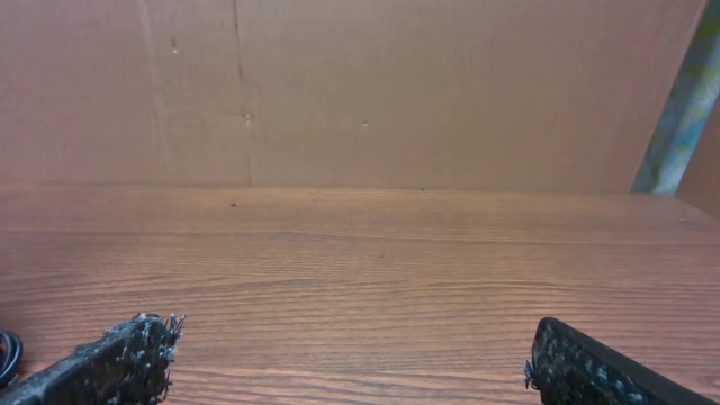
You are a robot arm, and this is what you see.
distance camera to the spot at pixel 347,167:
62 centimetres
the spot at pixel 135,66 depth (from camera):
56 centimetres
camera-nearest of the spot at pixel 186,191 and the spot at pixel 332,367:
The spot at pixel 332,367
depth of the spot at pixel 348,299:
38 centimetres
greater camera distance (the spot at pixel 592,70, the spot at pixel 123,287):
The spot at pixel 592,70
